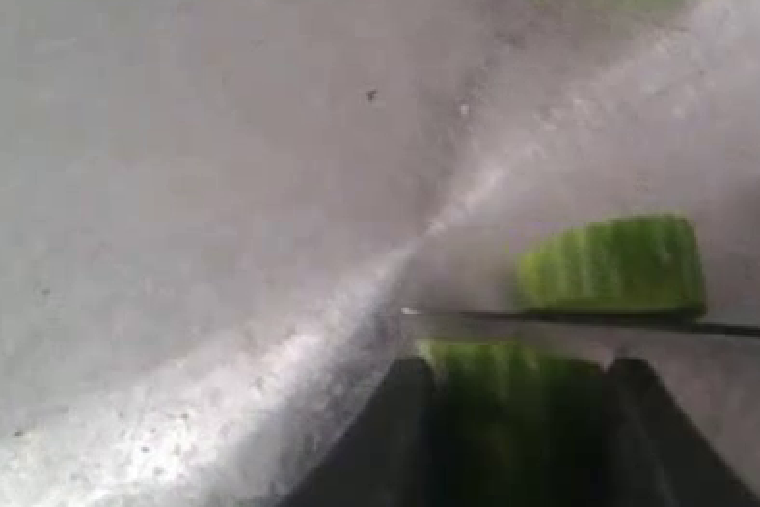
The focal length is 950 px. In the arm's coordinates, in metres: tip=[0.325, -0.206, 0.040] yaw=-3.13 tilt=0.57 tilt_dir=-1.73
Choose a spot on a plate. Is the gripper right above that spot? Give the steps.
Plate: at (145, 145)
Spot straight below the gripper: (518, 432)
Offset right in the image ~ -0.054 m
Offset up in the image ~ 0.041 m
Image right, in the arm's axes = (cos(yaw), sin(yaw)) = (cos(-3.13), sin(-3.13)) = (-1.000, -0.012)
Image up, in the arm's axes = (-sin(yaw), cos(yaw)) = (0.012, -1.000)
Move = offset right * image right + offset up * image up = -0.054 * (-1.000, -0.012) + 0.041 * (0.012, -1.000) = (0.054, -0.040) m
Target = tip + move = (0.325, -0.206) + (0.054, -0.040) = (0.379, -0.246) m
Distance to move = sqrt(0.054**2 + (-0.040)**2) = 0.067 m
Lined up (within 0.02 m)? 0.067 >= 0.02, so no
